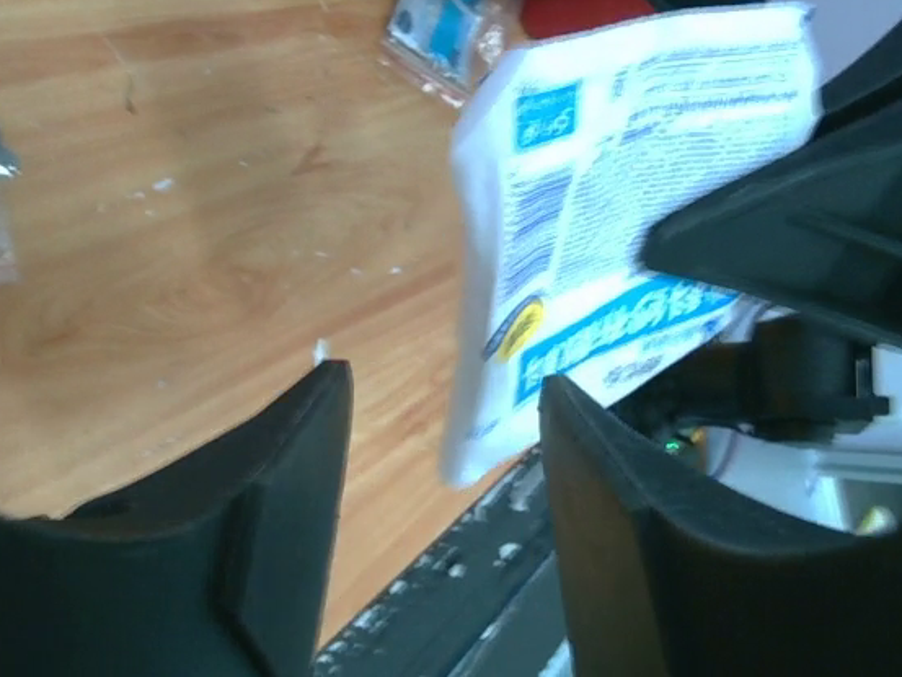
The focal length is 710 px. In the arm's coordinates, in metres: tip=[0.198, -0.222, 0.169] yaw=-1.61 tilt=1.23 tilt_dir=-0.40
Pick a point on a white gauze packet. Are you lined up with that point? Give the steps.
White gauze packet: at (622, 115)
Spot straight below the gripper: (138, 398)
Error right in the image ≈ 0.010 m
Error up in the image ≈ 0.050 m
Image right, in the arm's axes = (cos(yaw), sin(yaw)) = (cos(-1.61), sin(-1.61)) = (-0.039, -0.999)
Image up, in the arm's axes = (-sin(yaw), cos(yaw)) = (0.999, -0.039)
Move = error right × image right + error up × image up = 0.010 × (-0.039, -0.999) + 0.050 × (0.999, -0.039) = (0.050, -0.012) m
Target = tip + move = (0.198, -0.222) + (0.050, -0.012) = (0.248, -0.234) m
Length of the move = √(0.050² + (-0.012)²) = 0.051 m
Lined up (within 0.02 m)? 0.051 ≥ 0.02, so no
